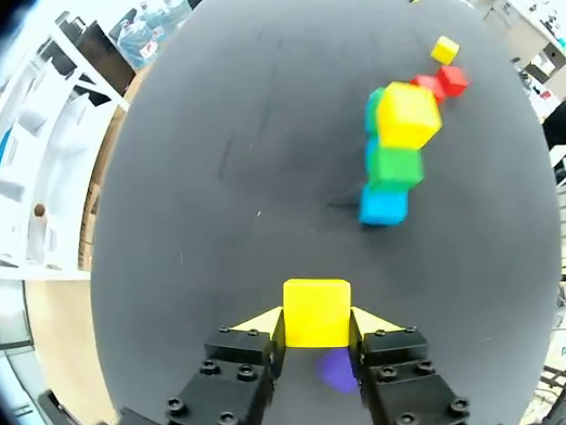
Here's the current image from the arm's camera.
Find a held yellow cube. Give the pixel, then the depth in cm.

317,310, 10.5 cm

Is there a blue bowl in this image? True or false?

false

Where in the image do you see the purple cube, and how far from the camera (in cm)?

337,371, 14.4 cm

